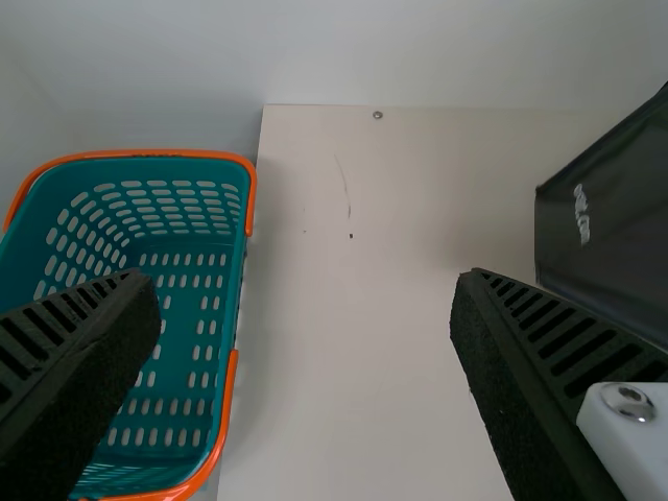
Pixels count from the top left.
### Report the depth value at the point at (547, 351). Give it in inches.
3.2

### The point at (357, 458) or the point at (616, 350), farther from camera?
point at (357, 458)

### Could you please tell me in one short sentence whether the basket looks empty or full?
The basket looks empty.

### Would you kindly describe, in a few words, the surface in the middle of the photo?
A plain, pale flat surface

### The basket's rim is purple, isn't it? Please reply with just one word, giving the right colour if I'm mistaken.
Orange

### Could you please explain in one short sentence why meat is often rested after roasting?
Resting helps the meat keep its juices when it is cut.

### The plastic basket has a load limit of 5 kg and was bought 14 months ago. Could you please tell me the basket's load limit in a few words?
5 kg

### Need to know how much deeper the point at (103, 93) is than the basket near (184, 156). Give it in inches.
3.3

